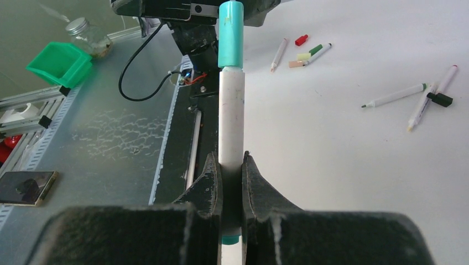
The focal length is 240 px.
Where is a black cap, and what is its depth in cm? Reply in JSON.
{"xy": [440, 99], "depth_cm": 37.8}
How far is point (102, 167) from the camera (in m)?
0.500
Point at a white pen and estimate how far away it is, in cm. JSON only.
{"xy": [282, 47], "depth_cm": 56.5}
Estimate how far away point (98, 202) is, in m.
0.450
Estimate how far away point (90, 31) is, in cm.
74.5
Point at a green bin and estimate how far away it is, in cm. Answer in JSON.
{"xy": [61, 64], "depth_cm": 77.6}
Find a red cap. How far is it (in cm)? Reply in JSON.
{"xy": [302, 40], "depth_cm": 56.3}
